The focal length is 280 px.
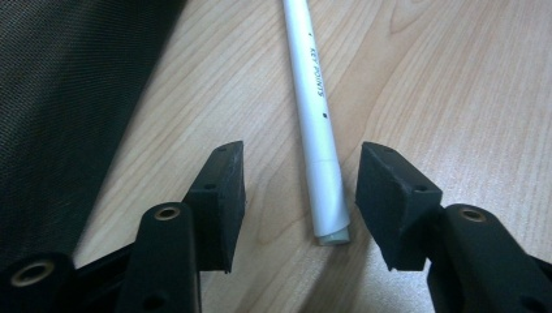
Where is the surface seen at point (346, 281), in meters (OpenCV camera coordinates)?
(0.024, 0.042, 0.096)

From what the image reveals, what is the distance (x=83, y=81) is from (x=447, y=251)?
12.1cm

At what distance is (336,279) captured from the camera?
9.6 centimetres

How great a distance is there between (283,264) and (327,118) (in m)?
0.059

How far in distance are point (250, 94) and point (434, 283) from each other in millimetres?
102

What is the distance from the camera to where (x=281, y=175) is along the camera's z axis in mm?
114

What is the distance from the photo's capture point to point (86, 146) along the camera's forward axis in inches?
4.02

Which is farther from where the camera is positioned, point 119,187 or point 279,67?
point 279,67

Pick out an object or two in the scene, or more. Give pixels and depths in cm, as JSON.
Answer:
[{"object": "pen", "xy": [318, 131], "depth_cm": 11.2}, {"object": "case", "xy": [64, 98], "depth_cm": 9.2}]

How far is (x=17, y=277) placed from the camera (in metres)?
0.053

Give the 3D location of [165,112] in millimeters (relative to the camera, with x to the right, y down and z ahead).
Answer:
(-50, -20, 129)

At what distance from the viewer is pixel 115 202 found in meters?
0.110

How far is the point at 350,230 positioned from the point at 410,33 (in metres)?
0.113

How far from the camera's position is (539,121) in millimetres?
123

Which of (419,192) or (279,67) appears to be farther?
(279,67)

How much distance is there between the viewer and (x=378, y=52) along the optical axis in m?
0.144

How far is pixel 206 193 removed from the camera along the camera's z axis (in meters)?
0.068
